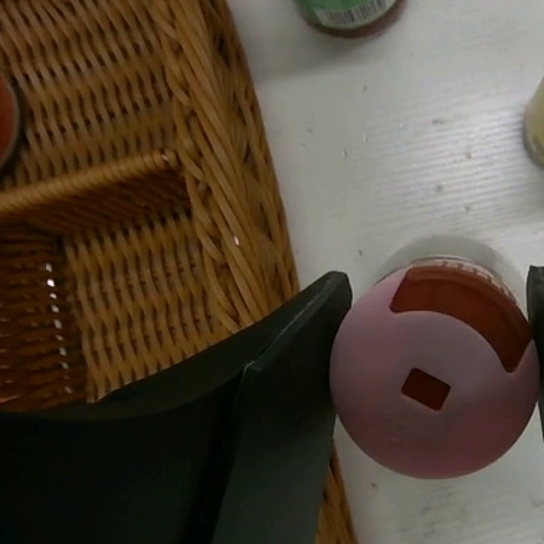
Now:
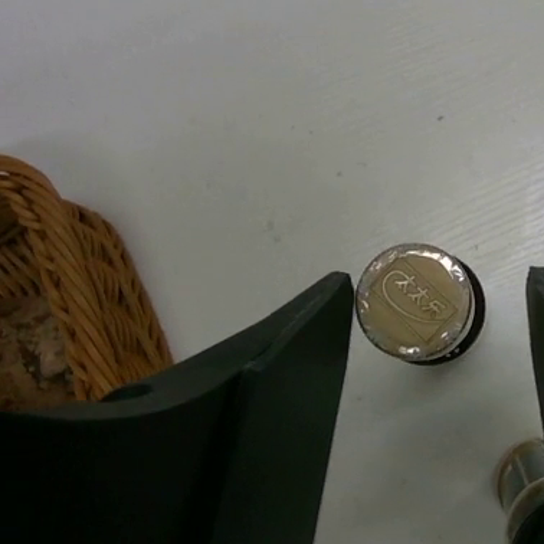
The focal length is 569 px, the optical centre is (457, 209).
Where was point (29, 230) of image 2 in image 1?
out of view
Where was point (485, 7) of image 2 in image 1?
out of view
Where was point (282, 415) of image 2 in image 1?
on the gripper
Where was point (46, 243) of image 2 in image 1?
out of view
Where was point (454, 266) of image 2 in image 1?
moved
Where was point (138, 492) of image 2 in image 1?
on the gripper
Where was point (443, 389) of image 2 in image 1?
out of view
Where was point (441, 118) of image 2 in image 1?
out of view
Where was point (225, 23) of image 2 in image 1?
out of view
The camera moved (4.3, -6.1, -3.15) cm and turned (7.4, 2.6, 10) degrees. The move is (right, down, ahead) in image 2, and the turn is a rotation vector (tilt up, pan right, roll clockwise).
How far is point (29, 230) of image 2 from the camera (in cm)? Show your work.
Match in image 1: out of view, so can't triangulate
Depth ≈ 23.2 cm
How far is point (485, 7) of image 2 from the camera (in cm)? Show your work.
Match in image 1: out of view, so can't triangulate
Depth ≈ 31.8 cm
